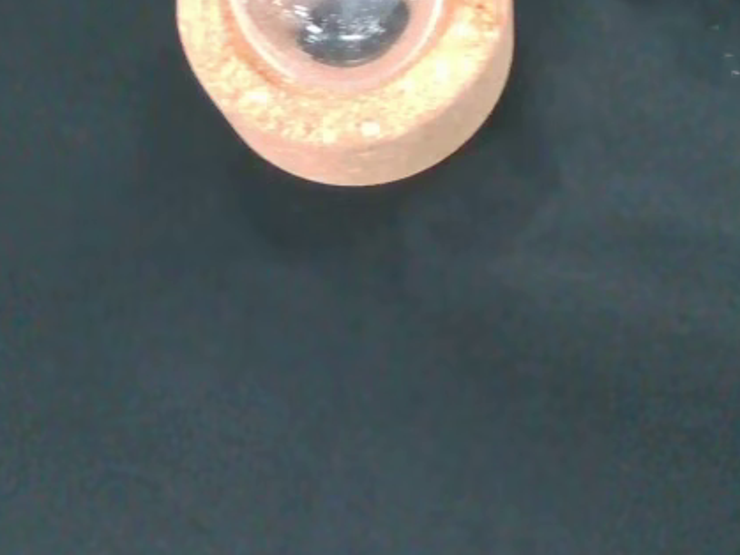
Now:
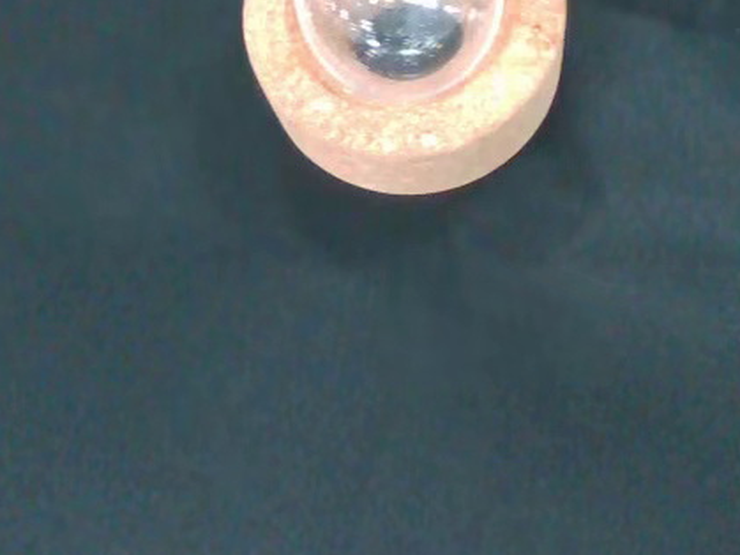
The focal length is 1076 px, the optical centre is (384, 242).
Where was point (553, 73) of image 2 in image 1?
[501, 54]
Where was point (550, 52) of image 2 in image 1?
[494, 32]
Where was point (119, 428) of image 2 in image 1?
[64, 436]
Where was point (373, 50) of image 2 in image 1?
[313, 36]
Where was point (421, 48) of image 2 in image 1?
[364, 33]
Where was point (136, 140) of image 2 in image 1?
[79, 138]
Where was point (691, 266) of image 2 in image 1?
[650, 250]
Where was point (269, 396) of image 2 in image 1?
[217, 399]
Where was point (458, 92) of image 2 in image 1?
[400, 78]
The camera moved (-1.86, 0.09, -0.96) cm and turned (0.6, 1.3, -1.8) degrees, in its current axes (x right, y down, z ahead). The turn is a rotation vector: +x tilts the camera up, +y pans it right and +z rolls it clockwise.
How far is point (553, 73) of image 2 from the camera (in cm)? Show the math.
Same point in image 1: (501, 54)
Lens distortion: small
Without the rotation = (501, 54) rotated by (-0.6, -1.3, 1.8) degrees = (482, 69)
Shift in x = 482 - 553 = -71 px
Pixels from centre = 482 - 384 = 98 px
Depth = (focal length * move right - pixels from centre * move ahead) / shift = (1076 * (-1.86) - 98 * (-0.96)) / (-71) = (-2001.36 - (-94.08)) / (-71) = -1907.28 / (-71) = 26.9 cm
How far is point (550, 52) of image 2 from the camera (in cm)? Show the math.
Same point in image 1: (494, 32)
Lens distortion: small
Without the rotation = (494, 32) rotated by (-0.6, -1.3, 1.8) degrees = (476, 47)
Shift in x = 476 - 550 = -74 px
Pixels from centre = 476 - 384 = 92 px
Depth = (focal length * move right - pixels from centre * move ahead) / shift = (1076 * (-1.86) - 92 * (-0.96)) / (-74) = (-2001.36 - (-88.32)) / (-74) = -1913.04 / (-74) = 25.9 cm
